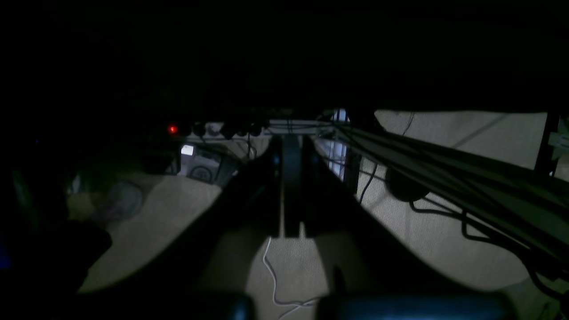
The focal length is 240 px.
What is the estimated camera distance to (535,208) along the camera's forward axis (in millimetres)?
231
